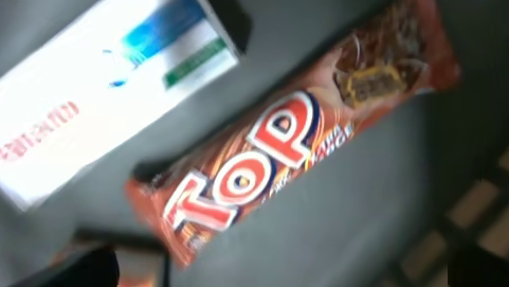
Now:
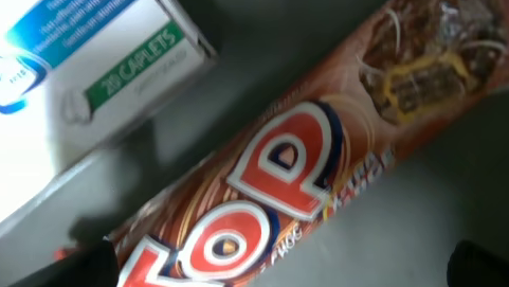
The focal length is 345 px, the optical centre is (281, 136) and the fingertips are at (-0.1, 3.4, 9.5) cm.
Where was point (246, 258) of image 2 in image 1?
[253, 190]
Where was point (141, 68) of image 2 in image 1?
[197, 64]
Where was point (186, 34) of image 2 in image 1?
[226, 45]
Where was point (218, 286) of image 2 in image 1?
[233, 209]
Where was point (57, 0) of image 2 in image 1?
[152, 20]
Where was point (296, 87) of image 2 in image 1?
[293, 81]
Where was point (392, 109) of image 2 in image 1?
[351, 98]
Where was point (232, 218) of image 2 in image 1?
[247, 162]
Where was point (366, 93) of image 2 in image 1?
[336, 87]
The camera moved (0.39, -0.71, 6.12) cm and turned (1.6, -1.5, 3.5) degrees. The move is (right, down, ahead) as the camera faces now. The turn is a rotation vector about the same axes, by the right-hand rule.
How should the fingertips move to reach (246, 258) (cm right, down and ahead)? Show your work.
Match in image 1: (253, 190)
Lens distortion: small
Corrected for the turn = (253, 190) rotated by (-1.6, 1.5, -3.5) degrees = (266, 201)
Parallax in y = 201 - 258 = -57 px
Pixels from centre = 201 - 136 = 65 px
Depth = (focal length · move down - pixels from centre · move ahead) / parallax = (345 · (-0.71) - 65 · 6.12) / (-57) = (-244.95 - 397.8) / (-57) = -642.75 / (-57) = 11.3 cm
Right of the camera = (x - centre x) · depth / focal length = (246 - 281) · 11.3 / 345 = -1.1 cm
Down from the camera = (y - centre y) · depth / focal length = (258 - 136) · 11.3 / 345 = 4.0 cm
From the fingertips = (right, down, depth) - fingertips = (-1.1, 4.0, 11.3) - (-0.1, 3.4, 9.5) = (-1.0, 0.6, 1.8) cm
Between the fingers? maybe
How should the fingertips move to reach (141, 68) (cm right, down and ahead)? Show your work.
Match in image 1: (197, 64)
Lens distortion: small
Corrected for the turn = (197, 64) rotated by (-1.6, 1.5, -3.5) degrees = (203, 79)
Parallax in x = 203 - 141 = 62 px
Pixels from centre = 203 - 281 = -78 px
Depth = (focal length · move right - pixels from centre · move ahead) / parallax = (345 · 0.39 - (-78) · 6.12) / 62 = (134.55 - (-477.36)) / 62 = 611.91 / 62 = 9.9 cm
Right of the camera = (x - centre x) · depth / focal length = (141 - 281) · 9.9 / 345 = -4.0 cm
Down from the camera = (y - centre y) · depth / focal length = (68 - 136) · 9.9 / 345 = -2.0 cm
From the fingertips = (right, down, depth) - fingertips = (-4.0, -2.0, 9.9) - (-0.1, 3.4, 9.5) = (-3.9, -5.4, 0.4) cm
Between the fingers? no
